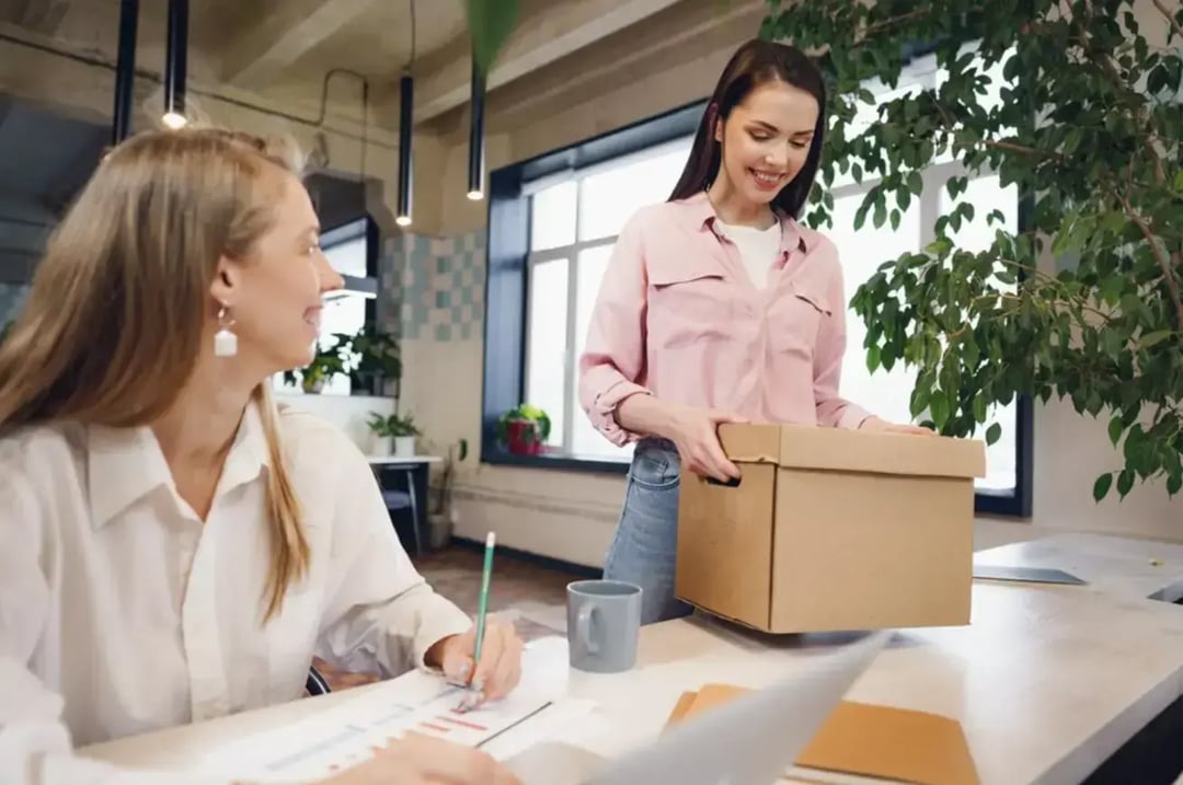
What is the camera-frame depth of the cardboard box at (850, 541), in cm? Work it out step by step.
Edges: (678, 528), (973, 528)
Real size across the line of sight ≈ 34.2 cm
Size in the image = 973 - 678 = 295 px
Focal length ≈ 850 px
Depth = focal length × real size / size in the image = 850 × 34.2 / 295 = 98.5 cm
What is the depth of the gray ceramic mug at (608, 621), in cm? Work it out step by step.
Edges: (603, 580), (603, 673)
Real size across the line of sight ≈ 9.7 cm
Size in the image = 673 - 580 = 93 px
Depth = focal length × real size / size in the image = 850 × 9.7 / 93 = 88.7 cm
